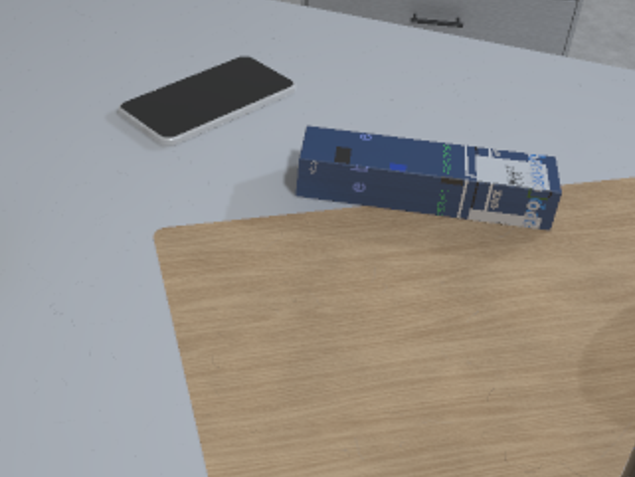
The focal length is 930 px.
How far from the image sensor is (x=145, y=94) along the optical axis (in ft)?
2.658

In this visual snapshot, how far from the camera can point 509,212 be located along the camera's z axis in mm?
713

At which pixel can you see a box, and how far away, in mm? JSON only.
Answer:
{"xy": [430, 177], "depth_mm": 701}

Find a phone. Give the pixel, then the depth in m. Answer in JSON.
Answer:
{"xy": [206, 99], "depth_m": 0.811}

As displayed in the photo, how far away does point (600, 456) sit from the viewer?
0.558m

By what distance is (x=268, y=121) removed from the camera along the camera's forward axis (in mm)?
807

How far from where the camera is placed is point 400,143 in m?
0.730
